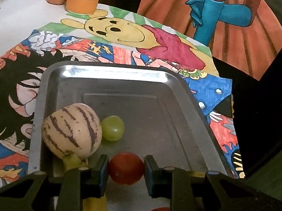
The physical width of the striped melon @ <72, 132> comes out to 4.9 centimetres.
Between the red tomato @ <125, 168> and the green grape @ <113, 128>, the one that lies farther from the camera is the green grape.
